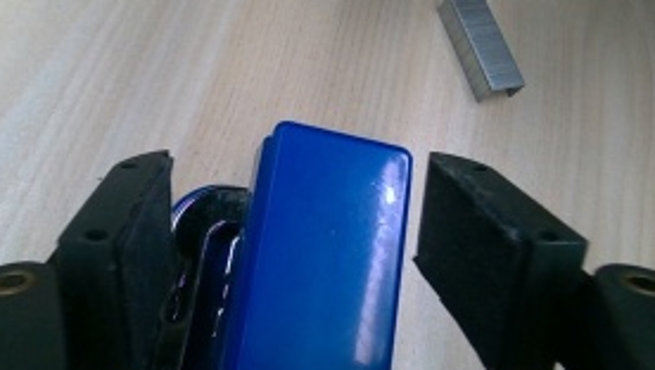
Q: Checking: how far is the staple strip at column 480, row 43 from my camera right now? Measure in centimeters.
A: roughly 16.6 centimeters
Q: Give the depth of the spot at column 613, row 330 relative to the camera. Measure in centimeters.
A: roughly 6.3 centimeters
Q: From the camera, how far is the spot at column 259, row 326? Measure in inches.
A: roughly 2.7 inches
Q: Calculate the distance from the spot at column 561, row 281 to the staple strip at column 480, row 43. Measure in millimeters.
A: roughly 112 millimeters
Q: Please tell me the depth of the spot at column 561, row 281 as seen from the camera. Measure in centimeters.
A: roughly 7.1 centimeters
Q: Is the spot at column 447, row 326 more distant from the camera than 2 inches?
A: yes
